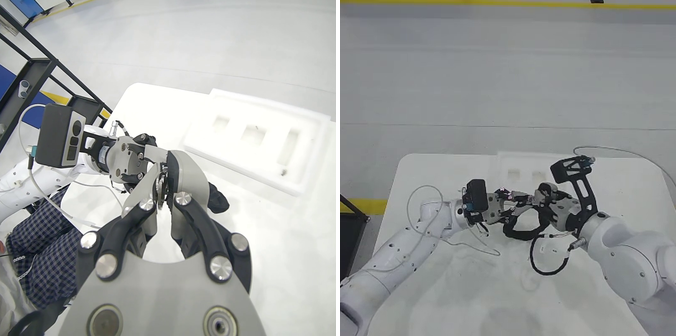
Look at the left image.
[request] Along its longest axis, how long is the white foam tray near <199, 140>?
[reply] 332 millimeters
